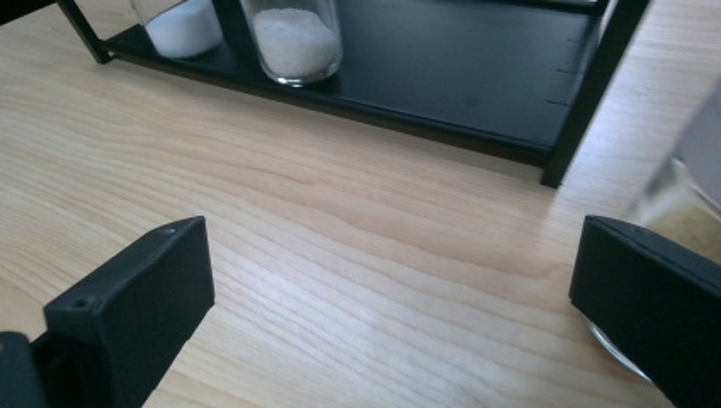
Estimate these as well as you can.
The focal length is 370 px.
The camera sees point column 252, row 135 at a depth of 0.25 meters.
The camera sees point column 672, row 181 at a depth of 0.10 meters.
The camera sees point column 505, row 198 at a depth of 0.20 meters.
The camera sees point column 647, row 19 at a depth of 0.31 meters.
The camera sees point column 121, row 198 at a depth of 0.22 meters.
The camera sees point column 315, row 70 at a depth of 0.25 meters.
